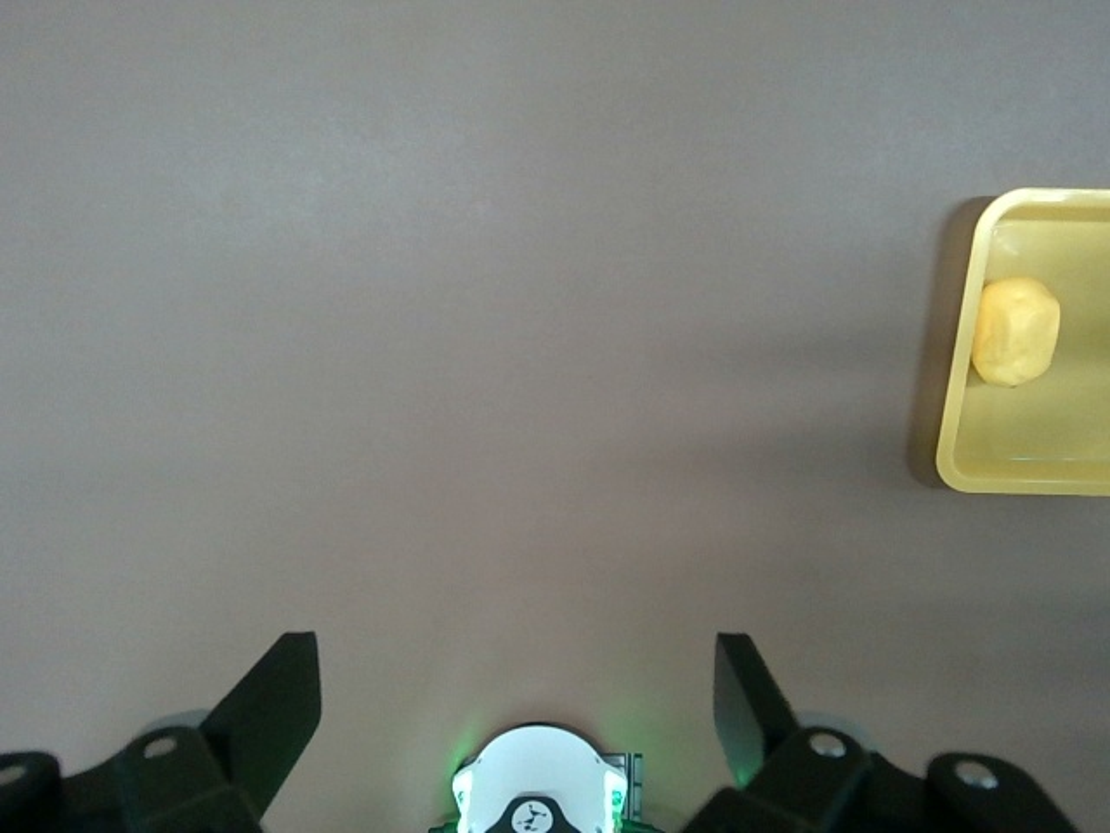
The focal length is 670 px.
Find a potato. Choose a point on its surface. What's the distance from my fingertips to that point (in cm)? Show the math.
Where the fingertips would meet: pixel (517, 678), depth ≈ 16.4 cm
Potato: pixel (1018, 311), depth ≈ 54.5 cm
Forward = object depth - fingertip depth = 54.5 - 16.4 = 38.1 cm
Right of the fingertips ≈ 38.6 cm
Down from the fingertips ≈ -15.4 cm
Straight-line distance = √(forward² + right² + down²) = √(38.1² + 38.6² + (-15.4)²) = 56.4 cm
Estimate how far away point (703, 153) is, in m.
0.563
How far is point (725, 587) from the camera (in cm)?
66.4
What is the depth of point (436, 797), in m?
0.744
